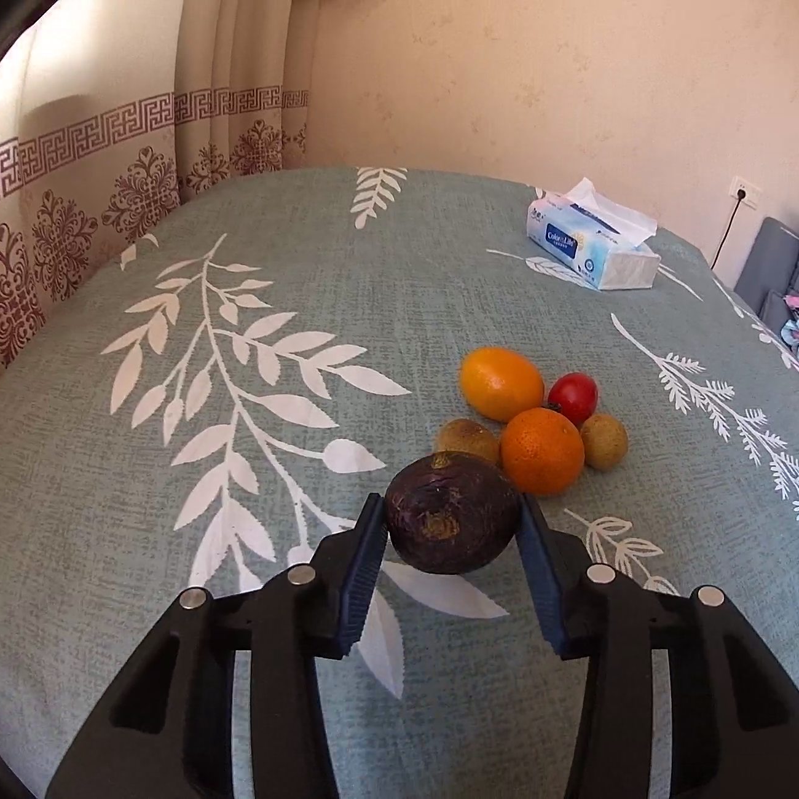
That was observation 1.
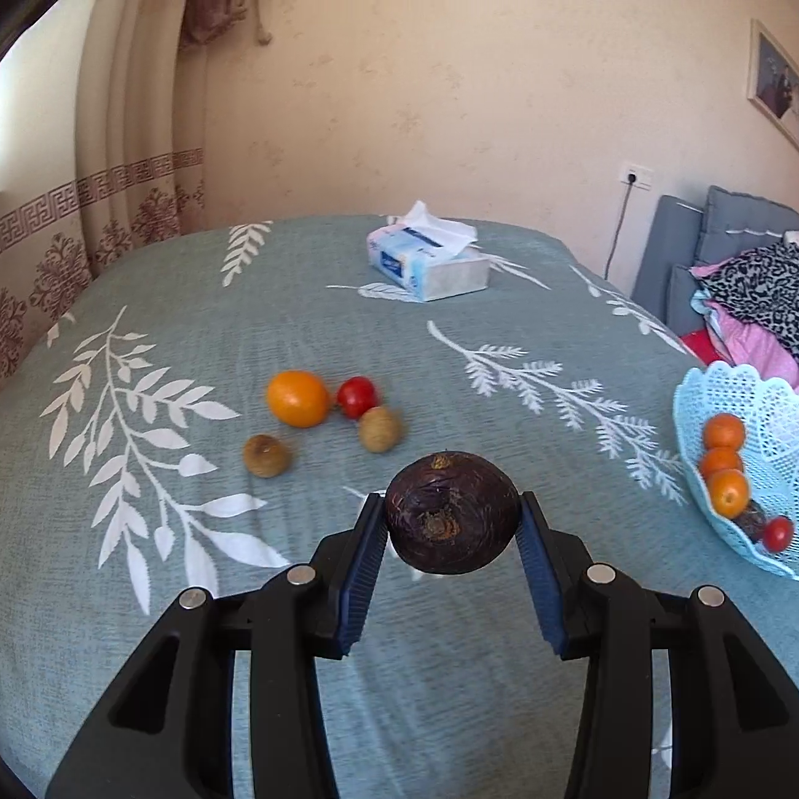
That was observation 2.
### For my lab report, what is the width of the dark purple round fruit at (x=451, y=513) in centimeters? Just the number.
4.1

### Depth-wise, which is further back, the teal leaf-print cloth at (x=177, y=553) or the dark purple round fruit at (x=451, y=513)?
teal leaf-print cloth

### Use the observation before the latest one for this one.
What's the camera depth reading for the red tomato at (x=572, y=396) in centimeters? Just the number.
19.3

